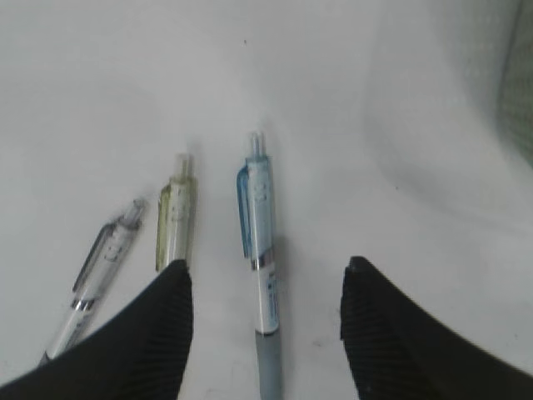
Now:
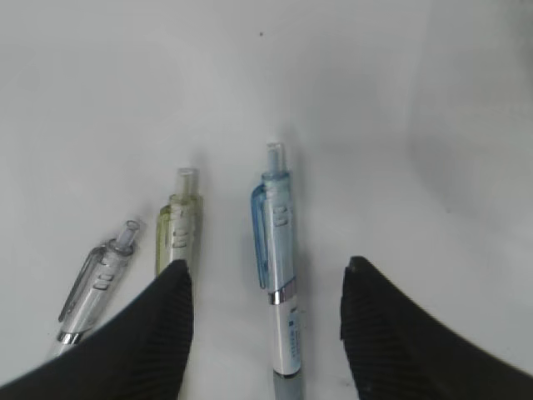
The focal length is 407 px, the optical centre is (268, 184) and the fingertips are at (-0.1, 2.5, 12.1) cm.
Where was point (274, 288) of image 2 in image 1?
[255, 256]
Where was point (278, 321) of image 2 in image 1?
[259, 284]
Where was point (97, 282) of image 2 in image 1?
[108, 254]
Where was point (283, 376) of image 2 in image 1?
[263, 334]
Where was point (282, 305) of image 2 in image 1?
[262, 270]
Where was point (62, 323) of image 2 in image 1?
[75, 294]
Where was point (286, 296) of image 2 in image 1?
[265, 262]
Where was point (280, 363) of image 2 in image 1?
[260, 323]
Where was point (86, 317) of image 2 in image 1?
[97, 286]
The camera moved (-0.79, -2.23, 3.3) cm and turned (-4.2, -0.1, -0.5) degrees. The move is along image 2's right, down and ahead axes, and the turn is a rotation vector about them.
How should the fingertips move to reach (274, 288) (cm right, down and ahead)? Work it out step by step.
Match in image 1: (255, 256)
Lens distortion: small
Without the rotation = (255, 256) rotated by (4.2, 0.1, 0.5) degrees = (255, 225)
Disparity in y = 225 - 288 = -63 px
Pixels from centre = 225 - 184 = 41 px
Depth = (focal length * move down - pixels from centre * move ahead) / disparity = (407 * (-2.23) - 41 * 3.3) / (-63) = (-907.61 - 135.3) / (-63) = -1042.91 / (-63) = 16.6 cm
Right of the camera = (x - centre x) * depth / focal length = (274 - 268) * 16.6 / 407 = 0.2 cm
Down from the camera = (y - centre y) * depth / focal length = (288 - 184) * 16.6 / 407 = 4.2 cm
Offset = (right, down, depth) - fingertips = (0.2, 4.2, 16.6) - (-0.1, 2.5, 12.1) = (0.3, 1.7, 4.5) cm
Is that point where the fingertips would close? no
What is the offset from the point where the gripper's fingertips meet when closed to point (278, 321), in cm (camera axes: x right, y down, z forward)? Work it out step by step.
Match in image 1: (259, 284)
Lens distortion: small
Without the rotation = (259, 284) rotated by (4.2, 0.1, 0.5) degrees = (259, 253)
Disparity in y = 253 - 321 = -68 px
Pixels from centre = 253 - 184 = 69 px
Depth = (focal length * move down - pixels from centre * move ahead) / disparity = (407 * (-2.23) - 69 * 3.3) / (-68) = (-907.61 - 227.7) / (-68) = -1135.31 / (-68) = 16.7 cm
Right of the camera = (x - centre x) * depth / focal length = (278 - 268) * 16.7 / 407 = 0.4 cm
Down from the camera = (y - centre y) * depth / focal length = (321 - 184) * 16.7 / 407 = 5.6 cm
Offset = (right, down, depth) - fingertips = (0.4, 5.6, 16.7) - (-0.1, 2.5, 12.1) = (0.5, 3.1, 4.6) cm
Is that point where the fingertips would close? no
